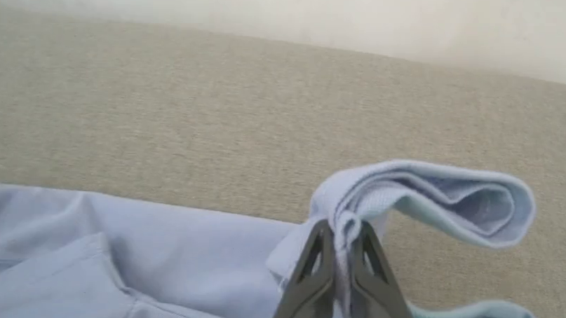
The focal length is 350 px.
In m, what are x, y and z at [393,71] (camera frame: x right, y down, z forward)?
(0.131, -0.106, 0.408)

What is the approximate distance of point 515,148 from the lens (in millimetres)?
331

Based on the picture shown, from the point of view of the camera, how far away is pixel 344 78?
39.7 centimetres

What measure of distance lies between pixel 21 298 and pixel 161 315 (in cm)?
8.2

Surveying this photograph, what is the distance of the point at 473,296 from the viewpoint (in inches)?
9.49

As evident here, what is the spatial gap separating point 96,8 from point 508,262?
2.356ft

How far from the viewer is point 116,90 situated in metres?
0.388

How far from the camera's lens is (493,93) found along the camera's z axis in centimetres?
38.6

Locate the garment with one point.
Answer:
[428, 195]

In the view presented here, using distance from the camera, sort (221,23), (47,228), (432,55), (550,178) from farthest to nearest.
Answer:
(221,23) → (432,55) → (550,178) → (47,228)

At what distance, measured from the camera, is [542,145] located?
1.098 ft

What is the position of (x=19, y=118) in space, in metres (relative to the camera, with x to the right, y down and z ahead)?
(-0.247, -0.038, 0.369)

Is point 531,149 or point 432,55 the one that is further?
point 432,55

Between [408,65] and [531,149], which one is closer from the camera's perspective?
[531,149]

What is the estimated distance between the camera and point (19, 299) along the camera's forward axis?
21.5 centimetres

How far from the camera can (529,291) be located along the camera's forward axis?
241mm

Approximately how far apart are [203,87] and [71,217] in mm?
187

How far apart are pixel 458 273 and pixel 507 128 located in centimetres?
19.1
